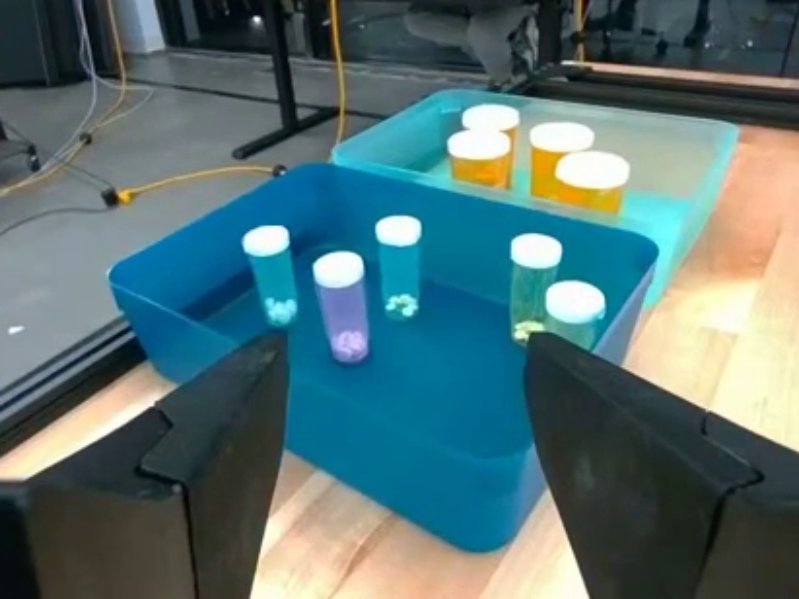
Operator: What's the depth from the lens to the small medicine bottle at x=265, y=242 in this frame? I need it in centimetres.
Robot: Roughly 38.2 cm from the viewpoint.
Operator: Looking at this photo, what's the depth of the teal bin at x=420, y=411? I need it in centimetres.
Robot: The teal bin at x=420, y=411 sits about 33.6 cm away.
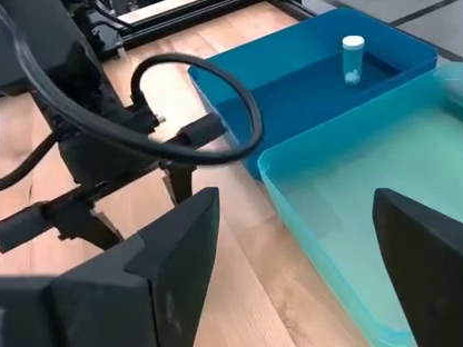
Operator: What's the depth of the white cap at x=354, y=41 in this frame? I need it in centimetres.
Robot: Roughly 45.7 cm from the viewpoint.
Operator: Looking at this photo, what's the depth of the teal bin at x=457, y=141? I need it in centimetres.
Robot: The teal bin at x=457, y=141 sits about 38.7 cm away.
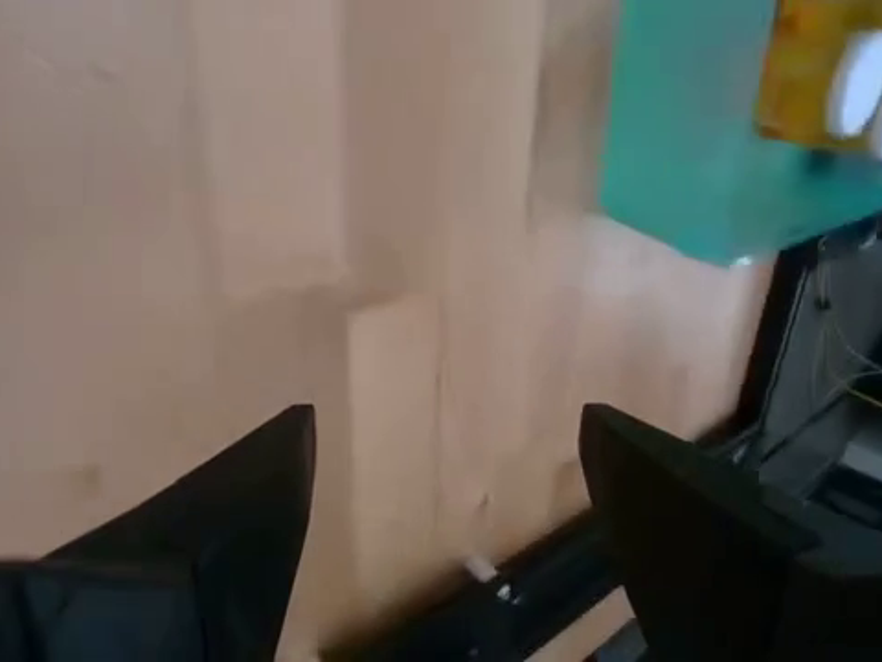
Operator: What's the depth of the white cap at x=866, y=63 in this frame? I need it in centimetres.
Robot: Roughly 26.6 cm from the viewpoint.
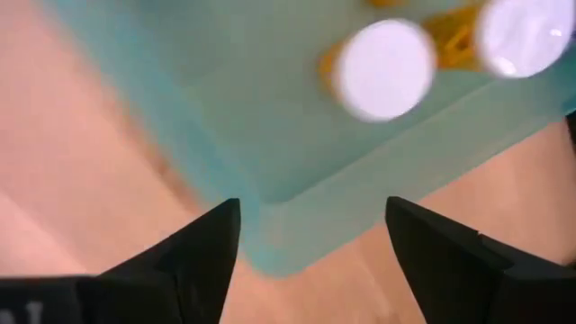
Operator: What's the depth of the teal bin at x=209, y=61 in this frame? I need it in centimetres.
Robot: Roughly 18.9 cm from the viewpoint.
